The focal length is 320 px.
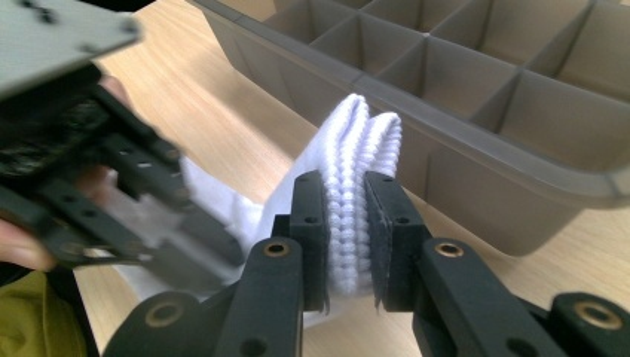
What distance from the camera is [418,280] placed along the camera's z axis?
72 mm

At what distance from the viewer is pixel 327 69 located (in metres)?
0.151

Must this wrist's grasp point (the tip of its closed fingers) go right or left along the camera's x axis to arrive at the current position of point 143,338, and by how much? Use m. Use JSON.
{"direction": "left", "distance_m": 0.035}

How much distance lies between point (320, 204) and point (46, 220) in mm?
116

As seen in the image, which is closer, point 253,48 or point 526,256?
point 526,256

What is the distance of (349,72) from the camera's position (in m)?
0.143

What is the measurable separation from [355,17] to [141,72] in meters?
0.242

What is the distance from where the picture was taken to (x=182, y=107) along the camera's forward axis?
29.0 centimetres

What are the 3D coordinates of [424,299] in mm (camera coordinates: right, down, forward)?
(24, 27, 70)

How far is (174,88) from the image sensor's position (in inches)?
12.23

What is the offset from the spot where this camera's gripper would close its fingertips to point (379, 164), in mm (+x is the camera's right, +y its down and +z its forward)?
(14, -11, 0)

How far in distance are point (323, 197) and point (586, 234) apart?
0.151 meters

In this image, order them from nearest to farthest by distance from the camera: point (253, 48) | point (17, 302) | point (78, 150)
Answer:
point (78, 150) → point (253, 48) → point (17, 302)

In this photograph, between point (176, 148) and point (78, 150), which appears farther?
point (176, 148)

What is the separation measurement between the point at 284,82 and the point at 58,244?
6.08 inches

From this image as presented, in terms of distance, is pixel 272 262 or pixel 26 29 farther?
pixel 26 29

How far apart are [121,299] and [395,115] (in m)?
0.188

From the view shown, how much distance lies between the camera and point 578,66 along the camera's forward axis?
21.2 centimetres

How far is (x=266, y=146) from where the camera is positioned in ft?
0.784

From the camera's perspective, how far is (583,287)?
14.7cm

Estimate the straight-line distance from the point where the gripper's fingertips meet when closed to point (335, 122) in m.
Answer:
0.032

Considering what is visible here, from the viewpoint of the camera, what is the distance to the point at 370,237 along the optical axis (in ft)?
0.294

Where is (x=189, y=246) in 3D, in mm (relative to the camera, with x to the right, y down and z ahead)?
(-62, 34, 160)

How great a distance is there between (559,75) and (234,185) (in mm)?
237

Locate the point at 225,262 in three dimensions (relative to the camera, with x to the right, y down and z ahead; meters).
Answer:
(-0.046, 0.043, 0.165)

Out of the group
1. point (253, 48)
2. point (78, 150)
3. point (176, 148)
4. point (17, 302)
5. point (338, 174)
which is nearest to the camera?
point (338, 174)

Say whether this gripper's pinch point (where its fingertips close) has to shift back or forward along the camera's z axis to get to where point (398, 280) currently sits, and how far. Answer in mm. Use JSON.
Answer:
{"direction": "back", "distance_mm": 38}
